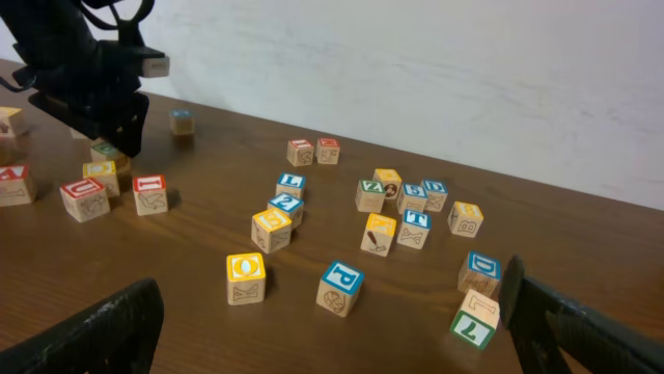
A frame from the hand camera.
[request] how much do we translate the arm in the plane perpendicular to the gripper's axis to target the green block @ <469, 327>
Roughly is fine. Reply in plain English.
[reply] Getting the TCP in line with the green block @ <469, 327> takes 118 mm right and 156 mm down.
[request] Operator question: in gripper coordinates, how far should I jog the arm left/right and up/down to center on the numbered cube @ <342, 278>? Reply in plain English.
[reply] The in-plane displacement from the gripper axis to the numbered cube @ <342, 278> amounts to 11 mm right and 118 mm down.
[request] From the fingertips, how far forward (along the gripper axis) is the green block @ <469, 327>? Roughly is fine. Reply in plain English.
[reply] Ignoring sideways offset, the green block @ <469, 327> is ahead of the fingertips along the gripper's pointing direction by 137 mm.
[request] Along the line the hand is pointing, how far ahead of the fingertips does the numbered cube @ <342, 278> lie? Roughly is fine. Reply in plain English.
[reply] To be level with the numbered cube @ <342, 278>, the gripper must still advance 153 mm.
